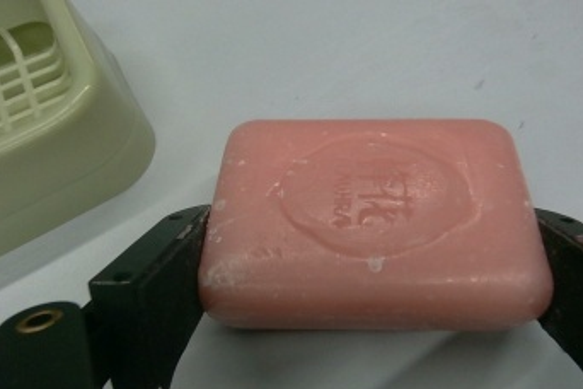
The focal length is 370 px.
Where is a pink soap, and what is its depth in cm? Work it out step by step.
Pixel: (374, 234)
Edge pixels: (208, 224), (536, 224)
Size in the image = 536 - 208 = 328 px
Real size ≈ 7.1 cm
Depth = focal length × real size / size in the image = 370 × 7.1 / 328 = 8.0 cm
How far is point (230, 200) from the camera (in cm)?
8.3
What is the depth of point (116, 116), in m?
0.115
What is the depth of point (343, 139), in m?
0.090
